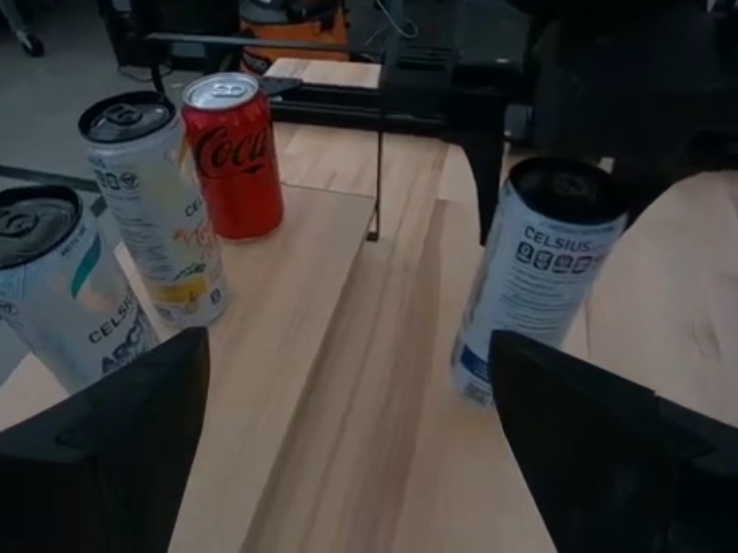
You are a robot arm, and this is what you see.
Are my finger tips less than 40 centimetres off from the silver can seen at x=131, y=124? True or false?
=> True.
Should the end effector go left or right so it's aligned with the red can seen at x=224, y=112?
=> Left, I think.
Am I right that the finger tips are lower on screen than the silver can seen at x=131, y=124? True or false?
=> True.
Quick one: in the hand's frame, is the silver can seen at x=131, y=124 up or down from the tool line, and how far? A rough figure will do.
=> Move the gripper 0.03 metres up.
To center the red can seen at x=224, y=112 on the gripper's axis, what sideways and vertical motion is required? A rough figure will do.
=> You'd move 0.07 metres left and 0.03 metres up.
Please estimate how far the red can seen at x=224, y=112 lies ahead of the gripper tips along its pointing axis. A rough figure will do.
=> 0.27 metres.
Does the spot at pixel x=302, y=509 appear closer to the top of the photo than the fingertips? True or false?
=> False.
